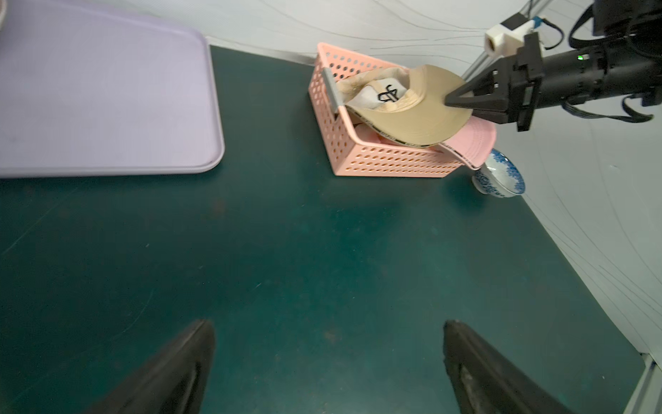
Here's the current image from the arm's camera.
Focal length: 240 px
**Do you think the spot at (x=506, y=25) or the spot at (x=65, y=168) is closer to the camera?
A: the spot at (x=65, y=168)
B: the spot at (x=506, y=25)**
A

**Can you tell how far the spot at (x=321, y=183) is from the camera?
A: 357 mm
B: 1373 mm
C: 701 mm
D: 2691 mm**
A

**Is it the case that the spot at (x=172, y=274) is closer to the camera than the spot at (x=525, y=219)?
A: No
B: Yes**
B

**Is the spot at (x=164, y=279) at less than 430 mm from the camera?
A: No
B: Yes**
B

